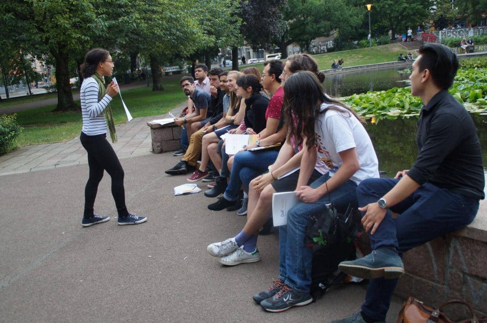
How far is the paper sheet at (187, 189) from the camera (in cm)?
578.1
